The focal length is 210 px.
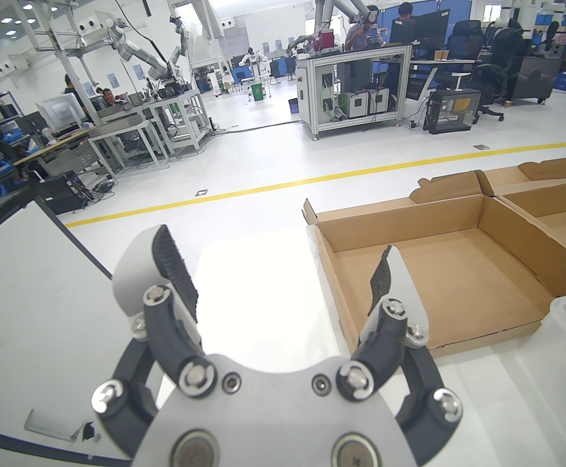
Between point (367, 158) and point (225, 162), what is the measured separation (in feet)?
5.885

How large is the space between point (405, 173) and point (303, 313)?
206.9 cm

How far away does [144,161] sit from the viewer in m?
3.583

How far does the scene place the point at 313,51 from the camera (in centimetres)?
253.4

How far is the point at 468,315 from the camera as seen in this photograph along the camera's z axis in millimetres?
271

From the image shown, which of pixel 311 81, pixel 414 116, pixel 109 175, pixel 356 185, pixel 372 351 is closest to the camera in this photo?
pixel 372 351

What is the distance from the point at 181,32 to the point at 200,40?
57.46 inches

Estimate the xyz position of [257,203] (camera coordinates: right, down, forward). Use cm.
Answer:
(-17.6, -30.3, 195.7)

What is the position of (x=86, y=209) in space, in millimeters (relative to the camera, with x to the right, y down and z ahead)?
(-2410, -344, 2559)

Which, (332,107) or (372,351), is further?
(332,107)

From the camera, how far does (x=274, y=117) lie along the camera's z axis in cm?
413.1

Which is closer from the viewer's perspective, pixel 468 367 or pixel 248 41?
pixel 468 367

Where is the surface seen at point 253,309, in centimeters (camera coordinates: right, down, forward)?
(-3.8, 12.0, 34.5)

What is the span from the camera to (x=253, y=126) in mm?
3952

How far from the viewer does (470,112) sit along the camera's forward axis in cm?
234.0

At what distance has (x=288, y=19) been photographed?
4845 millimetres

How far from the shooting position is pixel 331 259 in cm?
34.0

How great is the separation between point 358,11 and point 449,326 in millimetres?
3816

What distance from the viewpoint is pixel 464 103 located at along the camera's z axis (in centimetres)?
229.9

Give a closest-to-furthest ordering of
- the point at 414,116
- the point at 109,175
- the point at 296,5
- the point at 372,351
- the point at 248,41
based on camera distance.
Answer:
the point at 372,351 < the point at 414,116 < the point at 109,175 < the point at 296,5 < the point at 248,41

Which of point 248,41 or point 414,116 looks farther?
point 248,41

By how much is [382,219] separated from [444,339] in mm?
209

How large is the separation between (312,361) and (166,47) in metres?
5.602
